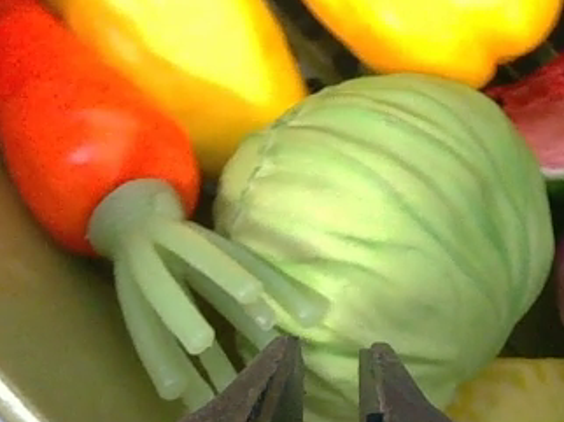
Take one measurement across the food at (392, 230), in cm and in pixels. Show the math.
Physical size ≈ 8.0 cm
Edges: (327, 88), (462, 381)
Size in the image = √((462 - 327)² + (381 - 88)²) = 323 px
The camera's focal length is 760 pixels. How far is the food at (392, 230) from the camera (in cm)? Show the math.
Distance from the camera = focal length · physical size / size in the image = 760 · 8.0 / 323 = 18.8 cm
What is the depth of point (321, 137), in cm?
18.3
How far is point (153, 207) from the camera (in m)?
0.183
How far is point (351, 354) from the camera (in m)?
0.170
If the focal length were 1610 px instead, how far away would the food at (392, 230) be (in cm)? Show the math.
Distance from the camera = focal length · physical size / size in the image = 1610 · 8.0 / 323 = 39.9 cm
